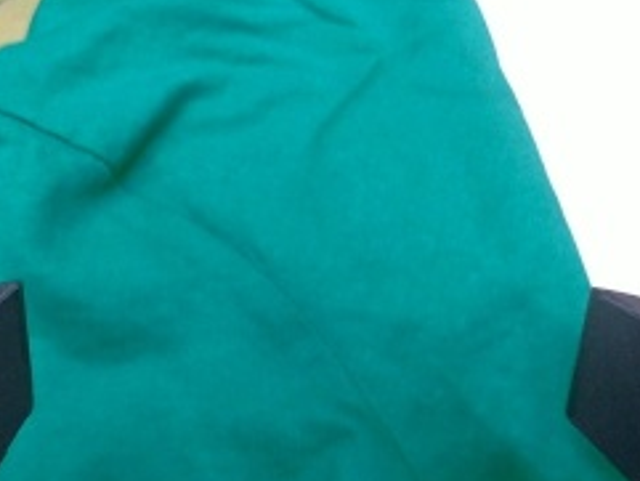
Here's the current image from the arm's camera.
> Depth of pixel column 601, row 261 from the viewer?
14.0 centimetres
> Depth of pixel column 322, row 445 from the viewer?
11.2 centimetres
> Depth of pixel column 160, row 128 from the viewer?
14.4 centimetres
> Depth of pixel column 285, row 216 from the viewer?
13.6 centimetres
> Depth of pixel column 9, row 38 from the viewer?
15.8 centimetres
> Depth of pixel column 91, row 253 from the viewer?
12.5 centimetres
